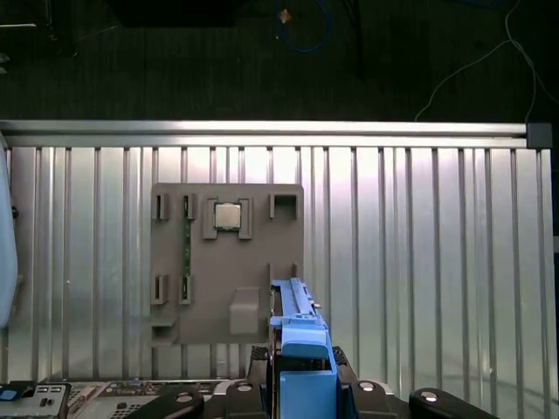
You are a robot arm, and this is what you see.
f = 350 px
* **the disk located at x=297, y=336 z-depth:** 130 millimeters
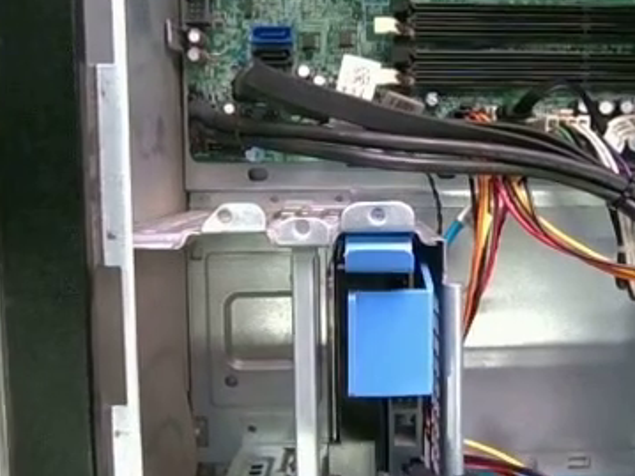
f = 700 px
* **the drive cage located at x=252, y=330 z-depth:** 330 millimeters
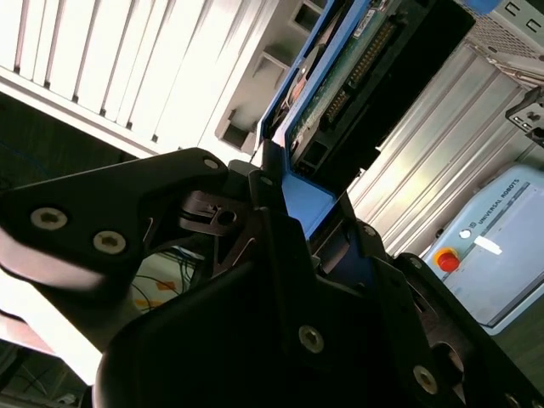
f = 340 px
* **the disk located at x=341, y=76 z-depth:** 125 millimeters
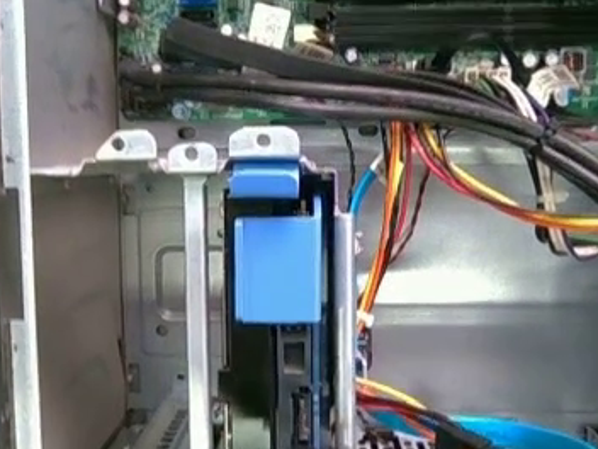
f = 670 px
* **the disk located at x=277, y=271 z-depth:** 166 millimeters
